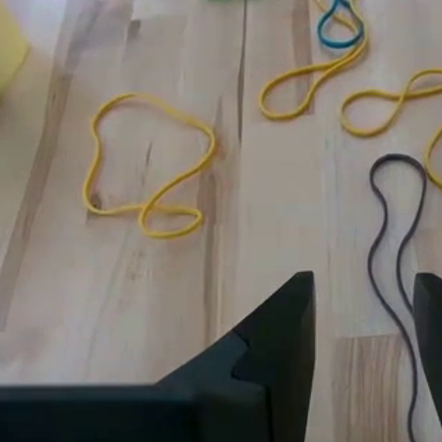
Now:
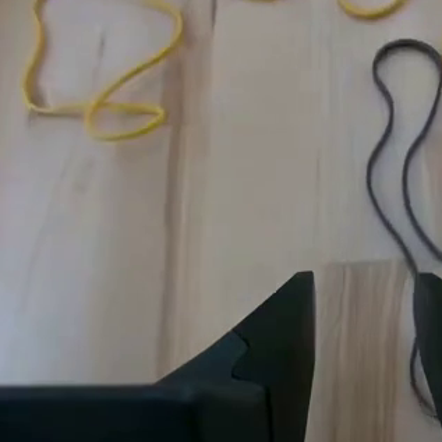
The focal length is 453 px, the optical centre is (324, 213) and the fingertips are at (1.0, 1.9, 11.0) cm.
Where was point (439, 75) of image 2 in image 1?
[423, 183]
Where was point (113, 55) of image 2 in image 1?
[158, 165]
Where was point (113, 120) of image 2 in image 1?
[161, 220]
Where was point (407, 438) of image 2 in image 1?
out of view
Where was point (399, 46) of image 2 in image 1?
[390, 159]
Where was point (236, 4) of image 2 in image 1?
[258, 125]
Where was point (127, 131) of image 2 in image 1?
[172, 229]
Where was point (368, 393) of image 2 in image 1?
out of view
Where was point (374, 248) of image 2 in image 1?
[376, 325]
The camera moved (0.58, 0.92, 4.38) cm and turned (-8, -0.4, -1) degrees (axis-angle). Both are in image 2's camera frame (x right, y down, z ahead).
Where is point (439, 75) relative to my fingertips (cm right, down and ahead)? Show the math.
In image 1: (423, 183)
Lens distortion: small
Corrected for the turn = (423, 183) rotated by (8, 0.4, 1) degrees = (429, 120)
Shift in y = 120 − 75 = 45 px
Pixels from centre = 120 − 213 = -93 px
Depth = (focal length × move down − pixels from centre × move ahead) / shift = (453 × 0.92 − (-93) × 4.38) / 45 = (416.76 − (-407.34)) / 45 = 824.1 / 45 = 18.3 cm
Right of the camera = (x − centre x) × depth / focal length = (439 − 324) × 18.3 / 453 = 4.6 cm
Down from the camera = (y − centre y) × depth / focal length = (75 − 213) × 18.3 / 453 = -5.6 cm
From the fingertips = (right, down, depth) − fingertips = (4.6, -5.6, 18.3) − (1.0, 1.9, 11.0) = (3.6, -7.5, 7.3) cm
Would the fingertips close on that exact spot? no
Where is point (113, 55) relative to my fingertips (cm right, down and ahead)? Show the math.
In image 1: (158, 165)
Lens distortion: small
Corrected for the turn = (158, 165) rotated by (8, 0.4, 1) degrees = (159, 97)
Shift in x = 159 − 113 = 46 px
Pixels from centre = 159 − 324 = -165 px
Depth = (focal length × move right − pixels from centre × move ahead) / shift = (453 × 0.58 − (-165) × 4.38) / 46 = (262.74 − (-722.7)) / 46 = 985.44 / 46 = 21.4 cm
Right of the camera ≈ -10.1 cm
Down from the camera ≈ -7.6 cm
From the fingertips = (right, down, depth) − fingertips = (-10.1, -7.6, 21.4) − (1.0, 1.9, 11.0) = (-11.1, -9.5, 10.4) cm
Would the fingertips close on that exact spot? no
